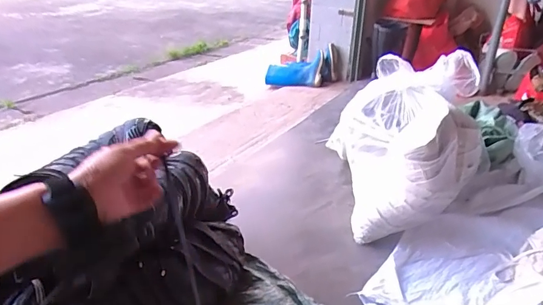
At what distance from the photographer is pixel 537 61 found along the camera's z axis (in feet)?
7.75

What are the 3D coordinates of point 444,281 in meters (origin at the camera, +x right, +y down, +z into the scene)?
(0.447, 0.333, 1.123)

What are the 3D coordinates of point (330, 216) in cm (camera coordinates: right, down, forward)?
(18.6, 20.2, 136.6)

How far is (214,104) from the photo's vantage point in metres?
2.26

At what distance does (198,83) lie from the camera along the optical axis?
2471 millimetres

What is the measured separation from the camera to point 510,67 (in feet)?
7.97

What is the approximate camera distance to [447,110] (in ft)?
4.12

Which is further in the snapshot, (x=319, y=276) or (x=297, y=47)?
(x=297, y=47)

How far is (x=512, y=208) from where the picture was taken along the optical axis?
1.42m

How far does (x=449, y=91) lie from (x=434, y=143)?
0.886 ft

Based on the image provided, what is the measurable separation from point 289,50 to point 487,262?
1.88 meters

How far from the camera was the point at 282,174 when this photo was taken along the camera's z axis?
159.3 centimetres

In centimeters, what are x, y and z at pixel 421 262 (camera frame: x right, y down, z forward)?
(40.6, 29.7, 117.6)

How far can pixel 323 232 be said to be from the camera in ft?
4.23

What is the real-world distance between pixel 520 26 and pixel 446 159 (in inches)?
63.89

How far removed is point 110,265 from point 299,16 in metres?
2.05

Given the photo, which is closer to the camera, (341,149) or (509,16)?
(341,149)

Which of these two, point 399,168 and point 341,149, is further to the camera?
point 341,149

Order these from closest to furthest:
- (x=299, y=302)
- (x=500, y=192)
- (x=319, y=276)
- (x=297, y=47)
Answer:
(x=299, y=302)
(x=319, y=276)
(x=500, y=192)
(x=297, y=47)

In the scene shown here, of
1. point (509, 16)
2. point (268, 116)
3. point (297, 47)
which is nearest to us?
point (268, 116)

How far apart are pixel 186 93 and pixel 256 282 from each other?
5.051 feet

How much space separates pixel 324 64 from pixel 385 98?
1186mm

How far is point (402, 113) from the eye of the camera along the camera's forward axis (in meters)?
1.29
